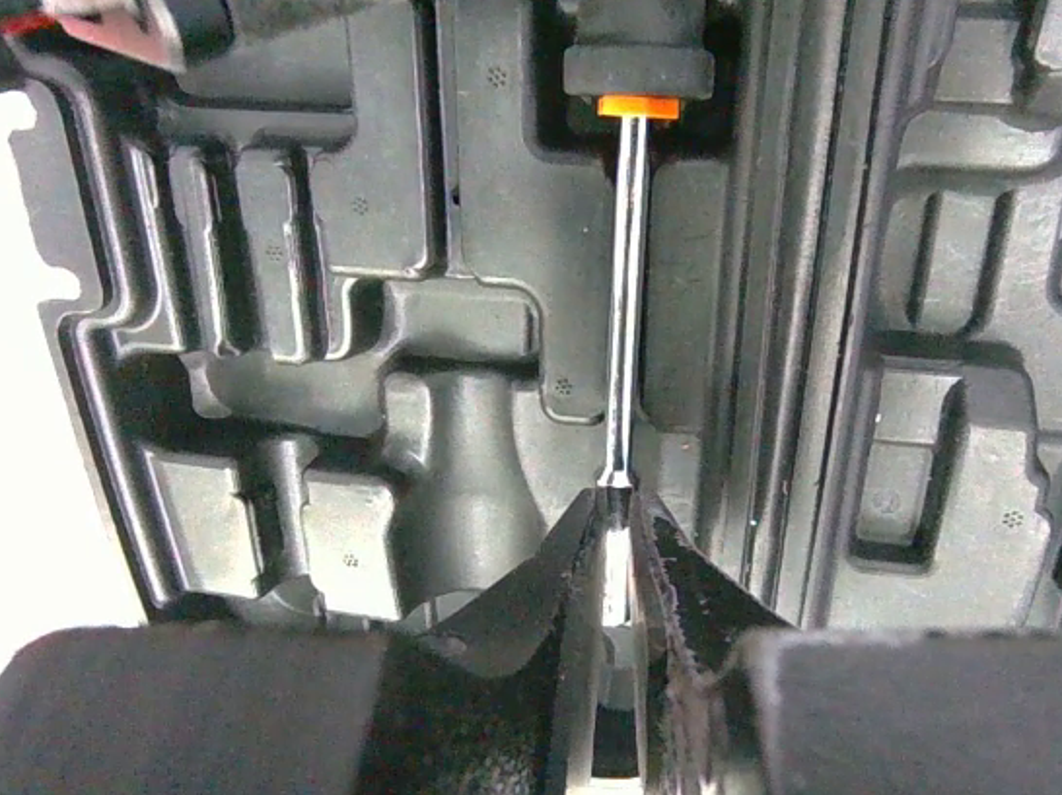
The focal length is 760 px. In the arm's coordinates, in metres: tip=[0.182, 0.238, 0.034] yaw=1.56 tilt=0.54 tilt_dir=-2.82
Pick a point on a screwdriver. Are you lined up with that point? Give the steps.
Screwdriver: pixel (638, 57)
Going straight down, the gripper lands at: (624, 490)
Offset right in the picture ≈ 0.003 m
Offset up in the picture ≈ 0.081 m
Picture right, in the arm's axes = (cos(yaw), sin(yaw)) = (cos(1.56), sin(1.56)) = (0.011, 1.000)
Picture up, in the arm's axes = (-sin(yaw), cos(yaw)) = (-1.000, 0.011)
Move = offset right × picture right + offset up × picture up = 0.003 × (0.011, 1.000) + 0.081 × (-1.000, 0.011) = (-0.081, 0.004) m
Goal = tip + move = (0.182, 0.238) + (-0.081, 0.004) = (0.101, 0.242) m
Length of the move = √((-0.081)² + 0.004²) = 0.081 m
Lined up (within 0.02 m)? 0.081 ≥ 0.02, so no
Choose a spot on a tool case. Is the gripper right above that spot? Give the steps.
Tool case: pixel (940, 372)
Going straight down, the gripper lands at: (624, 490)
Offset right in the picture ≈ 0.058 m
Offset up in the picture ≈ 0.028 m
Picture right, in the arm's axes = (cos(yaw), sin(yaw)) = (cos(1.56), sin(1.56)) = (0.011, 1.000)
Picture up, in the arm's axes = (-sin(yaw), cos(yaw)) = (-1.000, 0.011)
Move = offset right × picture right + offset up × picture up = 0.058 × (0.011, 1.000) + 0.028 × (-1.000, 0.011) = (-0.027, 0.058) m
Goal = tip + move = (0.182, 0.238) + (-0.027, 0.058) = (0.155, 0.296) m
Length of the move = √((-0.027)² + 0.058²) = 0.064 m
Lined up (within 0.02 m)? 0.064 ≥ 0.02, so no
